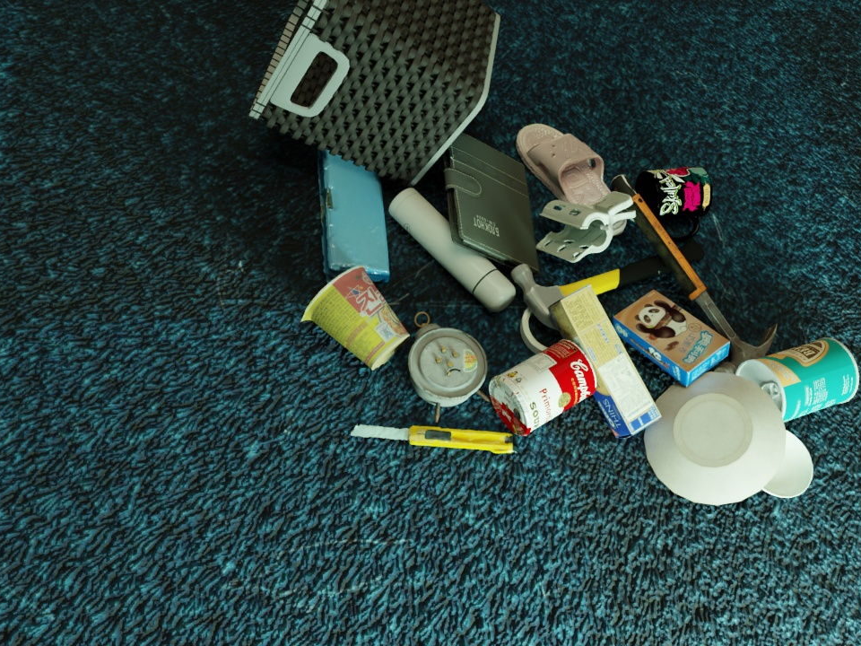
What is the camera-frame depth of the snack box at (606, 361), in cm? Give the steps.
Edge pixels: (567, 295), (640, 430)
Real size across the line of sight: about 21.0 cm
Size in pixels = sqrt((640 - 567)^2 + (430 - 295)^2) = 153 px
Focal length: about 820 px
Depth = focal length * real size / size in pixels = 820 * 21.0 / 153 = 112.5 cm
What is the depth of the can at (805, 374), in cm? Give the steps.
Edge pixels: (738, 375), (844, 345)
Real size across the line of sight: about 15.8 cm
Size in pixels = sqrt((844 - 738)^2 + (375 - 345)^2) = 110 px
Depth = focal length * real size / size in pixels = 820 * 15.8 / 110 = 117.8 cm
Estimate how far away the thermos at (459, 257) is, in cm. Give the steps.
Edge pixels: (395, 196), (508, 305)
Real size across the line of sight: about 22.7 cm
Size in pixels = sqrt((508 - 395)^2 + (305 - 196)^2) = 157 px
Depth = focal length * real size / size in pixels = 820 * 22.7 / 157 = 118.6 cm
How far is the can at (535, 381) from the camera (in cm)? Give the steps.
Edge pixels: (496, 412), (588, 361)
Real size across the line of sight: about 14.1 cm
Size in pixels = sqrt((588 - 496)^2 + (412 - 361)^2) = 105 px
Depth = focal length * real size / size in pixels = 820 * 14.1 / 105 = 110.1 cm
